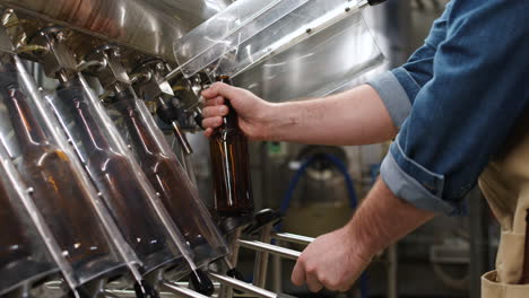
Operator: Which is closer: the shirt cuff at <414, 189>, the filling nozzle at <171, 120>?
Robot: The shirt cuff
Operator: Give me a length estimate for the brown glass bottle at <116, 180>.
Robot: About 0.9 feet
Operator: I'd like the real length of the shirt cuff at <414, 189>, please.
Robot: About 0.4 feet
Operator: check: width of the metal pipe at <270, 248> < 0.088 feet?
Robot: Yes
Operator: how far away is the brown glass bottle at <116, 180> from the shirt cuff at <414, 189>
Robot: About 1.5 feet
